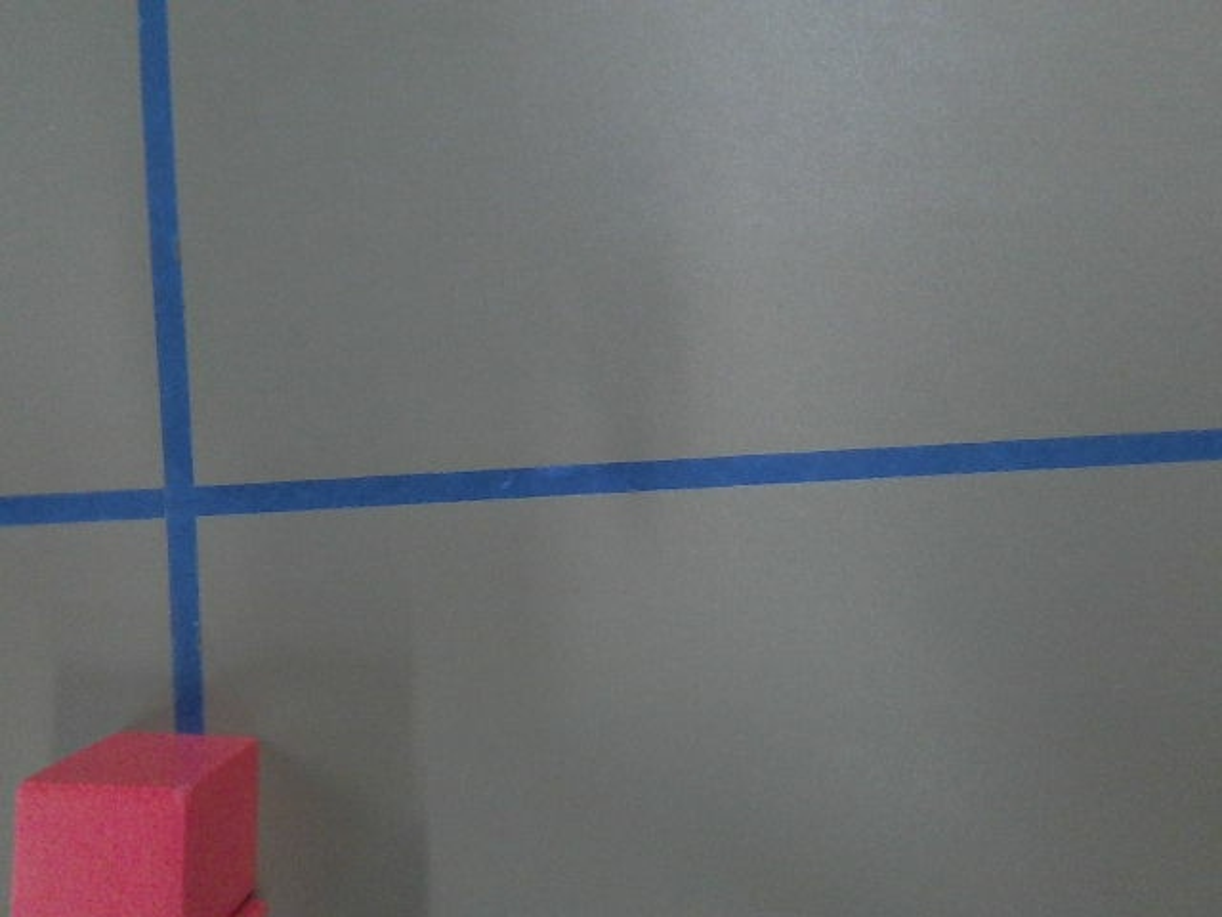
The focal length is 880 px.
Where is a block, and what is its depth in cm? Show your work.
Location: (138, 826)
Opposite edges: (16, 824), (256, 824)
Size in pixels = 256 − 16 = 240 px
Physical size ≈ 6.7 cm
Depth = focal length × physical size ÷ size in pixels = 880 × 6.7 ÷ 240 = 24.6 cm
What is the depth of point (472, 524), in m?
0.291
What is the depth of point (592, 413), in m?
0.291
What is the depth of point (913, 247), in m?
0.289
